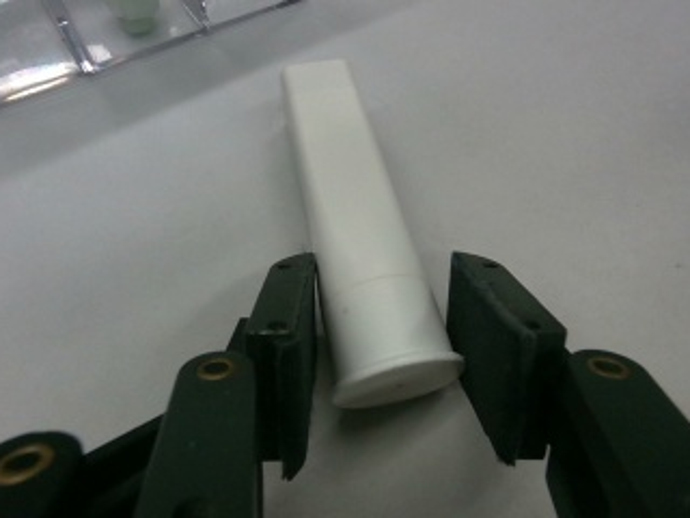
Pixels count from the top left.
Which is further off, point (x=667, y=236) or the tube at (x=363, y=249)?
Point (x=667, y=236)
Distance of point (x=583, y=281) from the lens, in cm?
12.1 centimetres
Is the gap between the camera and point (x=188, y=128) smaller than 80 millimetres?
Nope
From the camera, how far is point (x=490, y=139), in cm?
14.4 centimetres
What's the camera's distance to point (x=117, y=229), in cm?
12.4 centimetres
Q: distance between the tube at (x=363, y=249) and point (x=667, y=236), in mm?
96 millimetres
